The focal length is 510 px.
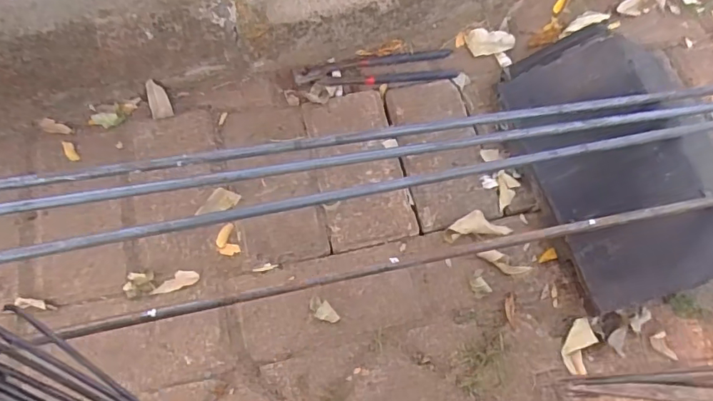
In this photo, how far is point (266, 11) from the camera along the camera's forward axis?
58.7cm

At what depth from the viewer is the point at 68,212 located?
0.569 metres

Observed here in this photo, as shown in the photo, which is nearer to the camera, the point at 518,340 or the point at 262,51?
the point at 518,340

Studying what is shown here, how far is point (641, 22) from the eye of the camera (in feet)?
2.440

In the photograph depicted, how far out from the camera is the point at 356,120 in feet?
2.110

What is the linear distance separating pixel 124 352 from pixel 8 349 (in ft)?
0.661

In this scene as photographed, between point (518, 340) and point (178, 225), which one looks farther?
point (518, 340)

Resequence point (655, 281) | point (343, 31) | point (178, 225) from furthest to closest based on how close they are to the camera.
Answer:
1. point (343, 31)
2. point (655, 281)
3. point (178, 225)

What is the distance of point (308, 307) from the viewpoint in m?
0.549

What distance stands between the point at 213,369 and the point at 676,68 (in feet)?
2.358

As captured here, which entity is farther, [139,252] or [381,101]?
[381,101]

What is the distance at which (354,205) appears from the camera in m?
0.602

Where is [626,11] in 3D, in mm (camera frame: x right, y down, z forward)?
(395, -276, 749)

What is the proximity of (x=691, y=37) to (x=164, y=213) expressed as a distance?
0.757 meters

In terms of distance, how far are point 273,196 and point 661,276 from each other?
0.422 meters

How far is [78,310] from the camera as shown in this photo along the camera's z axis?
21.35 inches

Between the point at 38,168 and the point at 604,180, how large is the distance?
637 mm

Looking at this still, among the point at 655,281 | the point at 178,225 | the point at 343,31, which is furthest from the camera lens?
the point at 343,31

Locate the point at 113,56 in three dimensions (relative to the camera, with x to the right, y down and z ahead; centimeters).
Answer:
(-27.0, -16.1, 57.1)

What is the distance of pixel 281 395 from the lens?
515 millimetres

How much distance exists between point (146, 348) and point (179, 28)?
34.8 cm

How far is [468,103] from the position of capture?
666mm

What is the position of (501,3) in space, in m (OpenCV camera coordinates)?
(0.199, -0.272, 0.704)
